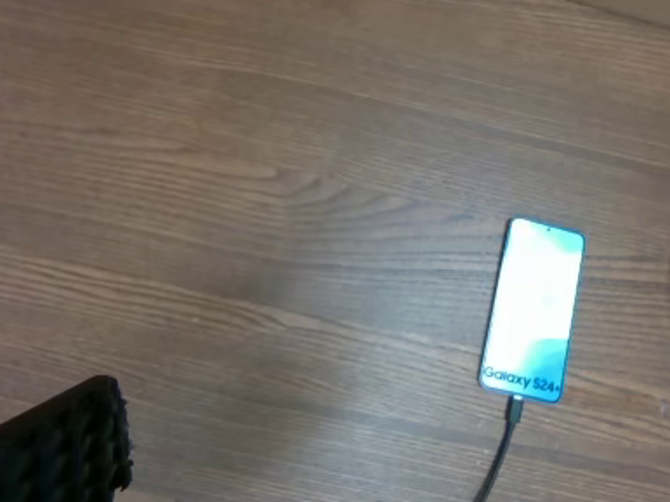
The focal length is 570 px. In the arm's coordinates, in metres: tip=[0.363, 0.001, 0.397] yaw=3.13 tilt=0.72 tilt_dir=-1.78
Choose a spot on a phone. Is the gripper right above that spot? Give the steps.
Phone: pixel (526, 348)
Where the gripper would land: (316, 359)
Gap right in the picture ≈ 0.185 m
Gap up in the picture ≈ 0.010 m
Picture right, in the arm's axes = (cos(yaw), sin(yaw)) = (cos(3.13), sin(3.13)) = (-1.000, 0.012)
Picture up, in the arm's axes = (-sin(yaw), cos(yaw)) = (-0.012, -1.000)
Move = gap right × picture right + gap up × picture up = 0.185 × (-1.000, 0.012) + 0.010 × (-0.012, -1.000) = (-0.185, -0.008) m
Target = tip + move = (0.363, 0.001) + (-0.185, -0.008) = (0.178, -0.007) m
Length of the move = √((-0.185)² + (-0.008)²) = 0.185 m
Lined up (within 0.02 m)? 0.185 ≥ 0.02, so no
